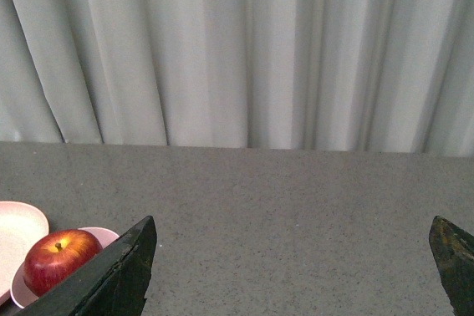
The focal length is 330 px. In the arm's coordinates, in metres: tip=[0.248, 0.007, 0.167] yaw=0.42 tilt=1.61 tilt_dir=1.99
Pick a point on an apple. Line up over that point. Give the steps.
Apple: pixel (58, 260)
Going straight down, the gripper lands: below the image
Error right in the image ≈ -0.223 m
Error up in the image ≈ 0.172 m
Image right, in the arm's axes = (cos(yaw), sin(yaw)) = (cos(0.42), sin(0.42)) = (0.913, 0.408)
Image up, in the arm's axes = (-sin(yaw), cos(yaw)) = (-0.408, 0.913)
Move = error right × image right + error up × image up = -0.223 × (0.913, 0.408) + 0.172 × (-0.408, 0.913) = (-0.274, 0.066) m
Target = tip + move = (0.248, 0.007) + (-0.274, 0.066) = (-0.026, 0.073) m
Length of the move = √((-0.274)² + 0.066²) = 0.282 m
Lined up already (within 0.02 m)? 0.282 ≥ 0.02, so no
